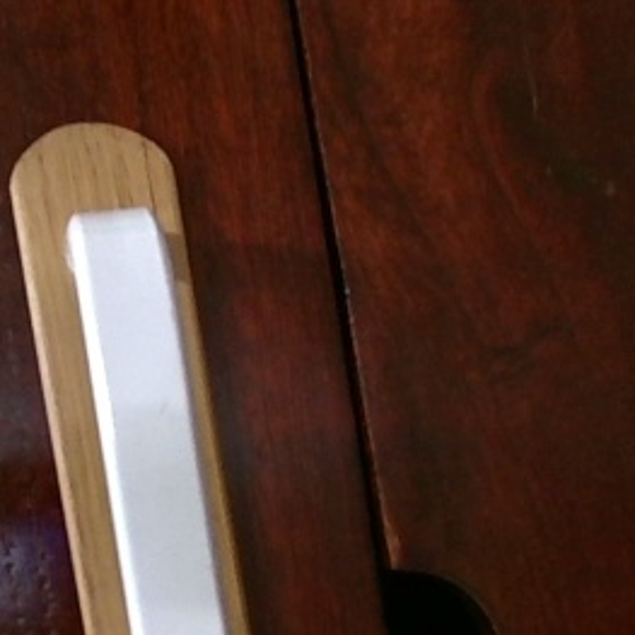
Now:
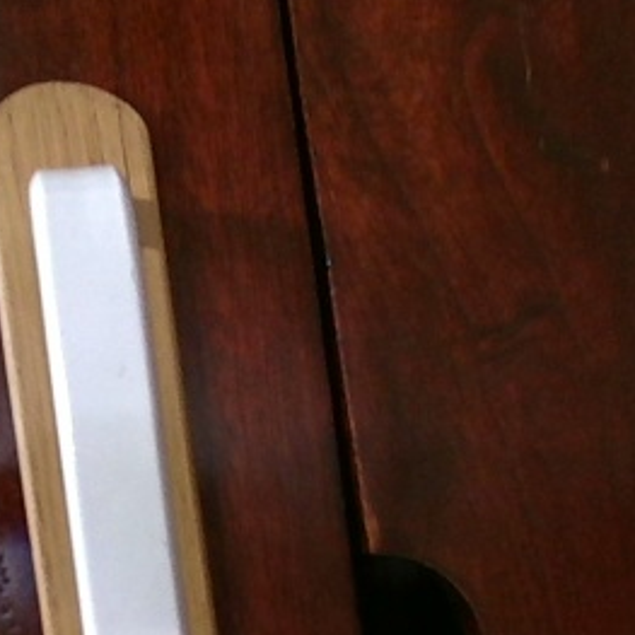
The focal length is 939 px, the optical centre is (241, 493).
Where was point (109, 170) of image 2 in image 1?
[143, 211]
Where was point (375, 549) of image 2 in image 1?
[397, 565]
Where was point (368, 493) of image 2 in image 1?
[389, 511]
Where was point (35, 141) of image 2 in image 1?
[65, 181]
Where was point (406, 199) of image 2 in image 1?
[421, 227]
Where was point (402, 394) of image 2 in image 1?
[420, 415]
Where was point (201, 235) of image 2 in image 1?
[225, 267]
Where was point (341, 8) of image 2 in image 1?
[355, 44]
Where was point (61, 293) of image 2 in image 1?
[100, 334]
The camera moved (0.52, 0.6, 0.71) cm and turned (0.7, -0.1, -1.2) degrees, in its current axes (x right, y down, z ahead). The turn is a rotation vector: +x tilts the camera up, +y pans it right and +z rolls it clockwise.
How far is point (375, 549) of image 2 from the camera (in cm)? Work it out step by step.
In image 1: (397, 565)
Lens distortion: small
Corrected for the turn = (397, 565) rotated by (-0.7, 0.1, 1.2) degrees = (397, 580)
Parallax in y = 580 - 549 = 31 px
Pixels from centre = 580 - 493 = 87 px
Depth = (focal length × move down - pixels from centre × move ahead) / parallax = (939 × 0.6 - 87 × 0.71) / 31 = (563.4 - 61.77) / 31 = 501.63 / 31 = 16.2 cm
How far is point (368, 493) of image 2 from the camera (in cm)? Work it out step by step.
In image 1: (389, 511)
Lens distortion: small
Corrected for the turn = (389, 511) rotated by (-0.7, 0.1, 1.2) degrees = (390, 526)
Parallax in y = 526 - 493 = 33 px
Pixels from centre = 526 - 493 = 33 px
Depth = (focal length × move down - pixels from centre × move ahead) / parallax = (939 × 0.6 - 33 × 0.71) / 33 = (563.4 - 23.43) / 33 = 539.97 / 33 = 16.4 cm
